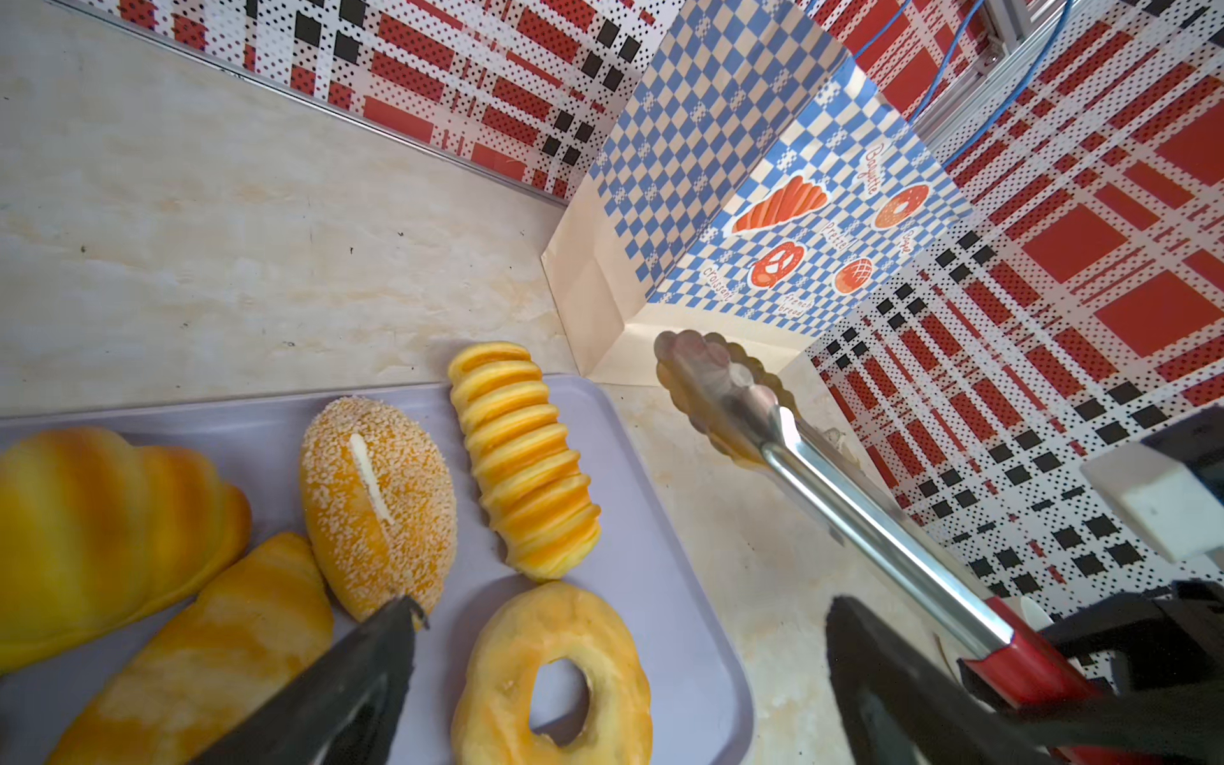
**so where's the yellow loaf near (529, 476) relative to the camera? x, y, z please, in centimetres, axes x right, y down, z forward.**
(-5.4, 5.4, 25.3)

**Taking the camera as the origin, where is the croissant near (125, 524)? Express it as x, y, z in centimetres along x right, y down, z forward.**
(-16.2, 4.4, 14.0)

